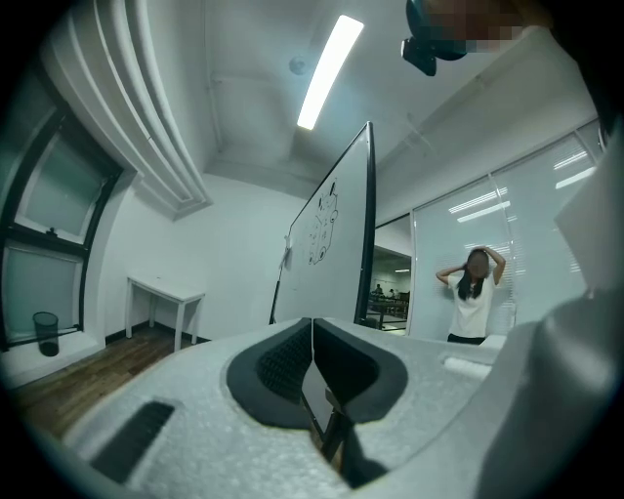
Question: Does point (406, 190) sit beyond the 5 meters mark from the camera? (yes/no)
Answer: no

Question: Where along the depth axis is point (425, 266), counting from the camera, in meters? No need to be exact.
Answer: 1.55 meters

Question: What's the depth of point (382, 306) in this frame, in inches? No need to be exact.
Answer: 113 inches

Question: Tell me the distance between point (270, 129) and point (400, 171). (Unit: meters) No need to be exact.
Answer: 2.38 meters

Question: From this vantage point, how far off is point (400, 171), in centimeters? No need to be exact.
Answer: 224 centimeters

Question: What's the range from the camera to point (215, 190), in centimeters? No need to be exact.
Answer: 200 centimeters

